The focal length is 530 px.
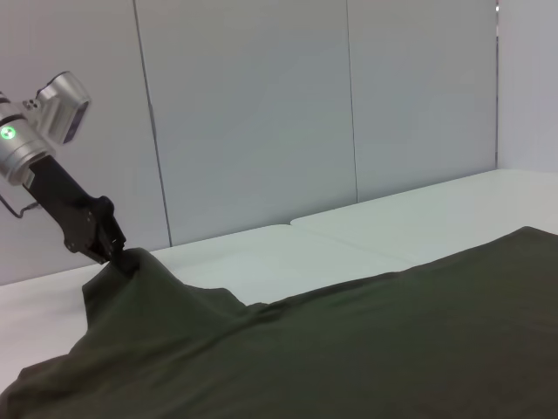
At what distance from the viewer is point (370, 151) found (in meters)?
1.030

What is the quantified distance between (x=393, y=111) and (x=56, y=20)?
0.614 m

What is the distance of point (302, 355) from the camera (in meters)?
0.449

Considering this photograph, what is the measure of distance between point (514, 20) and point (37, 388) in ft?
3.524

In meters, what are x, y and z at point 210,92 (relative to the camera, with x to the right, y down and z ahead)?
(-0.118, -0.190, 0.846)

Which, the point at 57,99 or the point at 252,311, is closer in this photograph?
the point at 252,311

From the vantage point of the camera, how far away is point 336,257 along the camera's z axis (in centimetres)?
70.9

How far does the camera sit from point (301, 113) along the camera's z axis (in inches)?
36.86

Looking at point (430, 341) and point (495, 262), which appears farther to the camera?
point (495, 262)

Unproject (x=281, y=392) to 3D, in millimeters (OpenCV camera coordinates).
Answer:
(-2, 136, 398)

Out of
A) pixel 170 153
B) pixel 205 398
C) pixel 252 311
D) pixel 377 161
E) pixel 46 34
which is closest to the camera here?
pixel 205 398

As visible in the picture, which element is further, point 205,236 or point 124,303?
point 205,236

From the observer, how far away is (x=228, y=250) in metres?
0.790

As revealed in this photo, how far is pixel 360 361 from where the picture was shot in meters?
0.431

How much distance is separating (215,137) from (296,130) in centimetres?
15.6

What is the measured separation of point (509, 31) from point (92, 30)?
32.26 inches

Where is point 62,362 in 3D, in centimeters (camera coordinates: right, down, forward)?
(-19.8, 13.6, 47.6)

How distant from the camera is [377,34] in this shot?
990 mm

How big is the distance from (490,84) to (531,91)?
0.086m

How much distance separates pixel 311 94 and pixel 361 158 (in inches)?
6.56

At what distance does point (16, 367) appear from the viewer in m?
0.487

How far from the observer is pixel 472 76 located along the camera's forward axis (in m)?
1.112

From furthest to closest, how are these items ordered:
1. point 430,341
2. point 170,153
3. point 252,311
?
point 170,153 > point 252,311 > point 430,341
